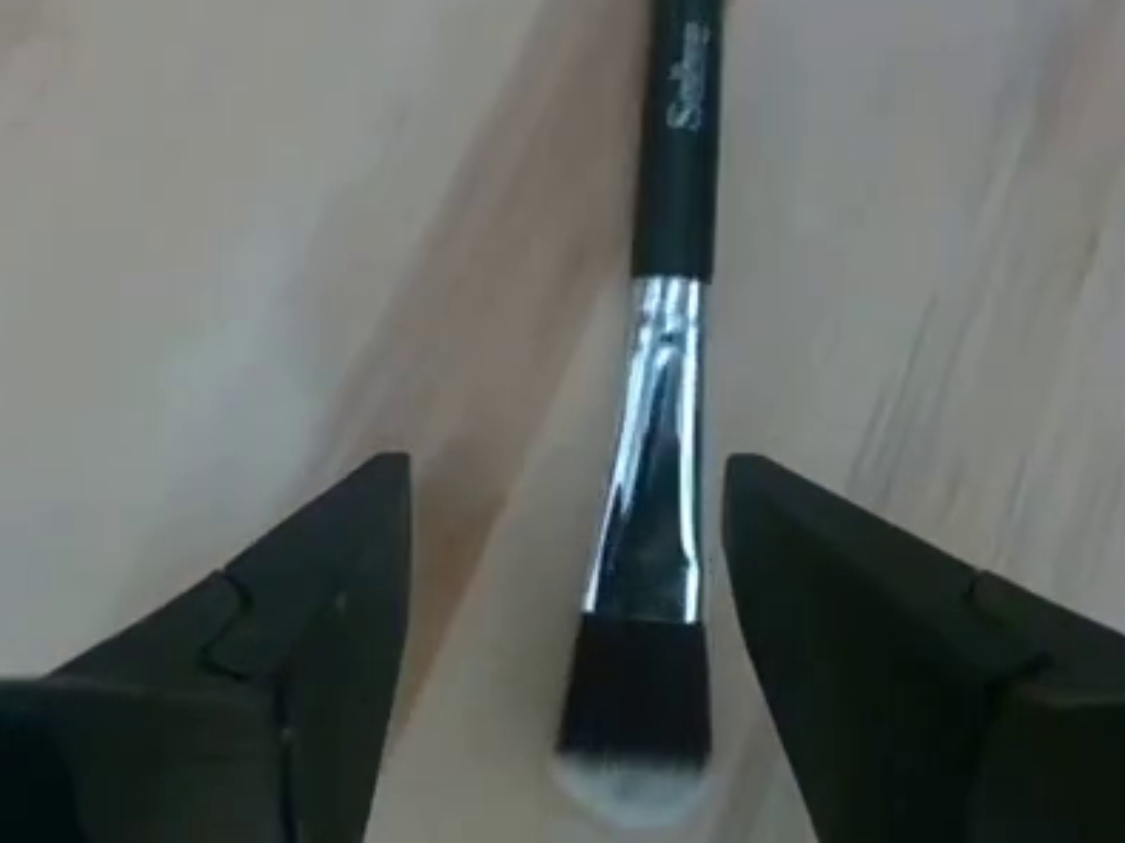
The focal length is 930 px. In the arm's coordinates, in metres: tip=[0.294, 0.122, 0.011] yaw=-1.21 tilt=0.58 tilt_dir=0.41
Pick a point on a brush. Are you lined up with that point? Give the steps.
Brush: at (650, 388)
Where the gripper would land: (566, 509)
Gap right in the picture ≈ 0.012 m
Gap up in the picture ≈ 0.018 m
Picture right, in the arm's axes = (cos(yaw), sin(yaw)) = (cos(-1.21), sin(-1.21)) = (0.353, -0.936)
Picture up, in the arm's axes = (-sin(yaw), cos(yaw)) = (0.936, 0.353)
Move = gap right × picture right + gap up × picture up = 0.012 × (0.353, -0.936) + 0.018 × (0.936, 0.353) = (0.021, -0.005) m
Target = tip + move = (0.294, 0.122) + (0.021, -0.005) = (0.315, 0.117) m
Distance to move = √(0.021² + (-0.005)²) = 0.022 m
Lined up (within 0.02 m)? 0.022 ≥ 0.02, so no
